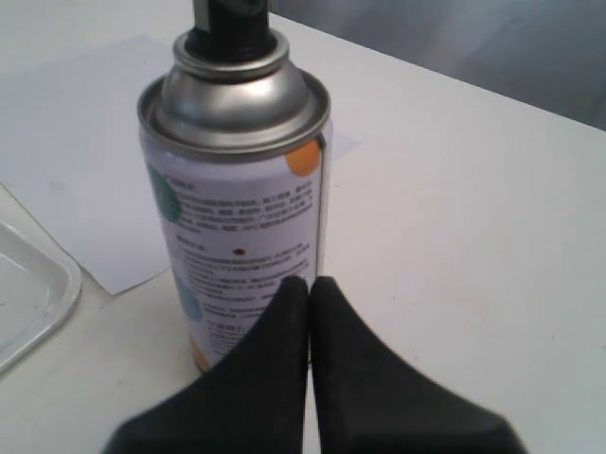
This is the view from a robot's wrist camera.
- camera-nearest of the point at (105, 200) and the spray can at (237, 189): The spray can at (237, 189)
